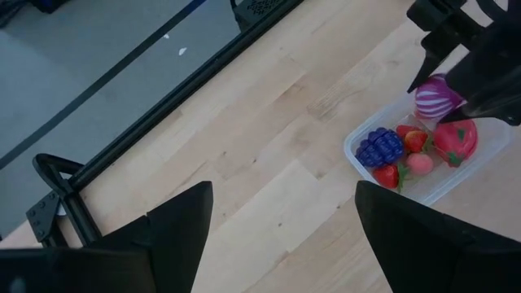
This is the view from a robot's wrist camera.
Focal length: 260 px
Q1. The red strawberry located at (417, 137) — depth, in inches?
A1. approx. 13.0 in

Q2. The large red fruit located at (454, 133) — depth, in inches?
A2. approx. 12.6 in

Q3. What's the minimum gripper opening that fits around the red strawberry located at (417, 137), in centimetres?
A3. approx. 2.4 cm

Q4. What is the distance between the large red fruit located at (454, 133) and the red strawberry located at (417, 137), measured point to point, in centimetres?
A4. approx. 4.2 cm

